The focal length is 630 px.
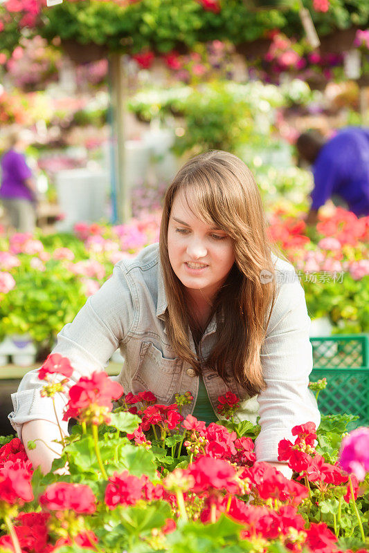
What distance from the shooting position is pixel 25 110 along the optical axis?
900 cm

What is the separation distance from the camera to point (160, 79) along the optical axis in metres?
6.33

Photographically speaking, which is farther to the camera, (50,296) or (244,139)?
(244,139)

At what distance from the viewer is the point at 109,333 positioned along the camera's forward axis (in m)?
1.38

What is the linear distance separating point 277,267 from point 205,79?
29.3ft

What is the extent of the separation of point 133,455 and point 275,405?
1.44 feet

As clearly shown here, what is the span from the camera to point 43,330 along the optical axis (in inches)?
115

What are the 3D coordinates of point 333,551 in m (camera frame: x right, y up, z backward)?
(0.21, -0.38, -0.87)

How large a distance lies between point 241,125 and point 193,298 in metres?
5.53

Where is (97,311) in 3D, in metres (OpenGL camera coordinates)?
(-0.19, -0.08, -1.38)

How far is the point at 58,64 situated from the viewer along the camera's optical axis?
6.76 metres

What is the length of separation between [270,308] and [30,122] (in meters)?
8.70

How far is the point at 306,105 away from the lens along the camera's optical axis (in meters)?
9.95

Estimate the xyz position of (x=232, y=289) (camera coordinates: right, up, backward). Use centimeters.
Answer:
(11, -3, -142)

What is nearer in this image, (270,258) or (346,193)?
(270,258)

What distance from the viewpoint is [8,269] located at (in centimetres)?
323

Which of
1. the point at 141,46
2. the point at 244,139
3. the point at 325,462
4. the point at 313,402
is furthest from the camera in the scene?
the point at 244,139

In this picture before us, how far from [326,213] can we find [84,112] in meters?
5.57

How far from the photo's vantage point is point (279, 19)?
4289 mm

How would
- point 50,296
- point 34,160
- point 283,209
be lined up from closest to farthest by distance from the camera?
point 50,296
point 283,209
point 34,160

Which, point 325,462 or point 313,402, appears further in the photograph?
point 313,402

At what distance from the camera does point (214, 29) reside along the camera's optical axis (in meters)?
4.46

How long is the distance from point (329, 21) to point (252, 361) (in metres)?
3.62
